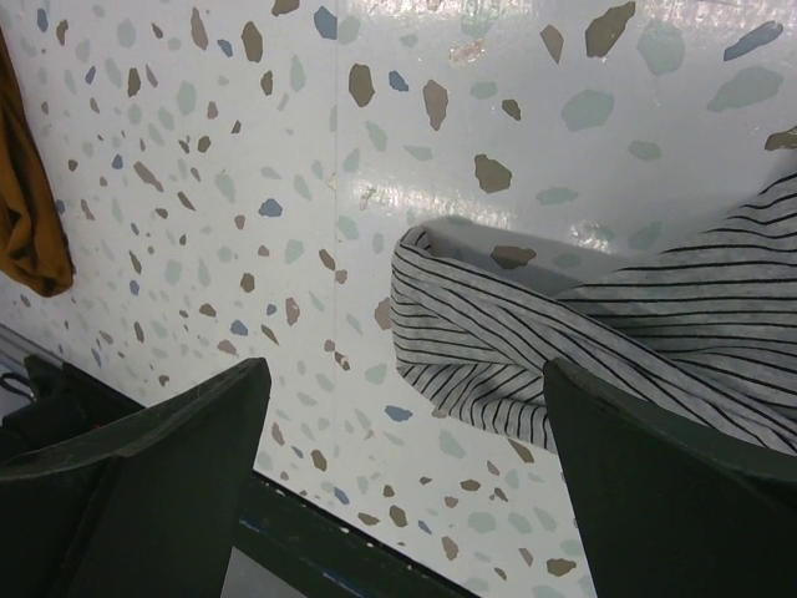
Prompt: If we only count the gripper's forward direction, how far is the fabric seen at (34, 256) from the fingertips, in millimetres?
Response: 221 mm

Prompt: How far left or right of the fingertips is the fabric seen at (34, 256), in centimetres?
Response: left: 32.4 cm

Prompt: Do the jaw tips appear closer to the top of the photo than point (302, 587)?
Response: yes

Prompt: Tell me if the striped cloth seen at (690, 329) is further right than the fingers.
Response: yes

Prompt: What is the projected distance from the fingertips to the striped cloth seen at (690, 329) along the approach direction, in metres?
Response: 0.026 m

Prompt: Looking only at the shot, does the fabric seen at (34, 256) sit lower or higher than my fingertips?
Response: higher

